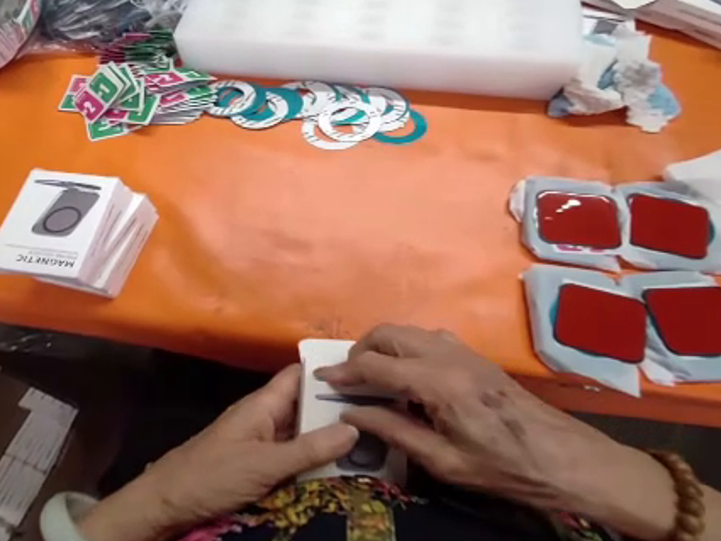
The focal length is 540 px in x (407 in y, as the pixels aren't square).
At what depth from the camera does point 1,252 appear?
299mm

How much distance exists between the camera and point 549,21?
442 mm

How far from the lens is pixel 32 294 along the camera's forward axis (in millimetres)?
392

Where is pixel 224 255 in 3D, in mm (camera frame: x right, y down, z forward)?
(-107, -13, 419)

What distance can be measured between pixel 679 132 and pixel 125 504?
0.538m

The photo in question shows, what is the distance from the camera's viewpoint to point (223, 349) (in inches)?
16.39

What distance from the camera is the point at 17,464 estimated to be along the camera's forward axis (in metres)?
0.910

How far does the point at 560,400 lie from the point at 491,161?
0.779ft

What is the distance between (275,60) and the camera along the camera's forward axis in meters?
0.453

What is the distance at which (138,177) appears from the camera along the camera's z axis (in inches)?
16.99

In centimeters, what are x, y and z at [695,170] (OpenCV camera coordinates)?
(24.5, -10.5, 46.0)

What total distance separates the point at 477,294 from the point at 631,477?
16.8cm

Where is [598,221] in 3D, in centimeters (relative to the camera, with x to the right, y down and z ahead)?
(17.1, -5.3, 45.1)

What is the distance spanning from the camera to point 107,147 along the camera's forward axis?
437mm

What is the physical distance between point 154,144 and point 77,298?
0.188 m

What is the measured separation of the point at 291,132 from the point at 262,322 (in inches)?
8.47

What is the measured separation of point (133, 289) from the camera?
1.316 ft
